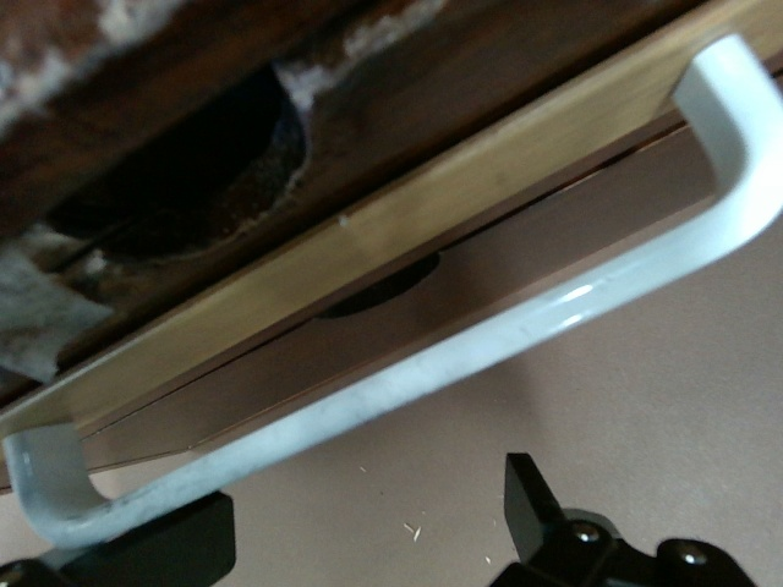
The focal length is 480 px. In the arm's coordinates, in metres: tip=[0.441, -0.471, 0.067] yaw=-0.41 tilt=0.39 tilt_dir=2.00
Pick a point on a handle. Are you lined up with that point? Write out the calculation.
Handle: pixel (727, 97)
Where the gripper would land: (420, 446)
Offset right in the picture: about 0.093 m
Offset up in the picture: about 0.077 m
Picture right, in the arm's axes = (cos(yaw), sin(yaw)) = (cos(-0.41), sin(-0.41)) = (0.917, -0.399)
Picture up, in the arm's axes = (-sin(yaw), cos(yaw)) = (0.399, 0.917)
Move = offset right * picture right + offset up * picture up = 0.093 * (0.917, -0.399) + 0.077 * (0.399, 0.917) = (0.116, 0.034) m
Target = tip + move = (0.441, -0.471) + (0.116, 0.034) = (0.557, -0.437) m
Length of the move = sqrt(0.116^2 + 0.034^2) = 0.121 m
Lined up (within 0.02 m)? 0.121 >= 0.02, so no
